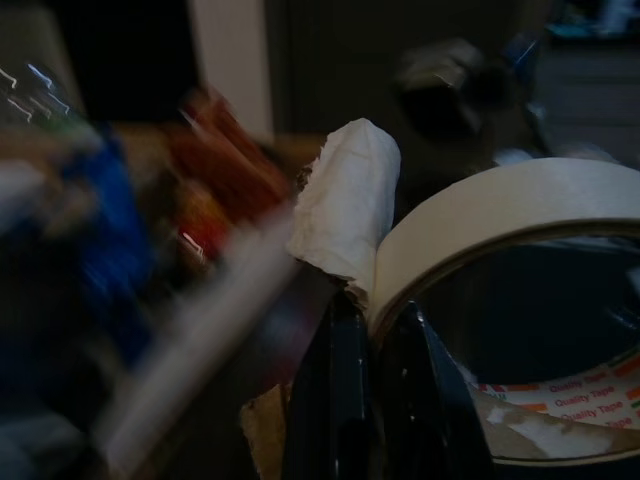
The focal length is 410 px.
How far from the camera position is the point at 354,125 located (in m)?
0.13

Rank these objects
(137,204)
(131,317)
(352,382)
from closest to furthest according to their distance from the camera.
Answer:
1. (352,382)
2. (131,317)
3. (137,204)

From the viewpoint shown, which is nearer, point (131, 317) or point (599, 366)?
point (599, 366)

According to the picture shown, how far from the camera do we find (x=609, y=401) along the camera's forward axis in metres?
0.10

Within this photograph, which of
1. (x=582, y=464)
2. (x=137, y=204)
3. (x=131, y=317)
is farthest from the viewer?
(x=137, y=204)

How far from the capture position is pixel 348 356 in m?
0.07

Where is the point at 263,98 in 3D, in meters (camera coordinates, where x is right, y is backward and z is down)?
(-0.137, -0.917, -0.314)

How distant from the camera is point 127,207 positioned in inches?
7.97

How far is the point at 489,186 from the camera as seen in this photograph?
7.8 centimetres

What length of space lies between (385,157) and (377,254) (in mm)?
38

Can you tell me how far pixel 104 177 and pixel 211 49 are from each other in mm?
780

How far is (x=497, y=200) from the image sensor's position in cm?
7.5

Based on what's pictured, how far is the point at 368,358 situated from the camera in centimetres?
7.7

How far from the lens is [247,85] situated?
2.941 ft

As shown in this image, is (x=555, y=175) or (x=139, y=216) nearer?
(x=555, y=175)

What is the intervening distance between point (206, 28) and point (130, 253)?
824 millimetres

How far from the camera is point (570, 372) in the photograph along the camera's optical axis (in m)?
0.11

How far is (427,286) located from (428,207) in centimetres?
1.9

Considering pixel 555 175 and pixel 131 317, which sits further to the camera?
pixel 131 317

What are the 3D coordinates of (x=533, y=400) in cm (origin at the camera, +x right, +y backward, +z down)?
(5.8, -11.2, 4.5)

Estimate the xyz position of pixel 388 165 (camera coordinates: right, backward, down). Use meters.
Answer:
(0.018, -0.117, -0.021)

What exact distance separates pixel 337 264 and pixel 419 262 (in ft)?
0.06
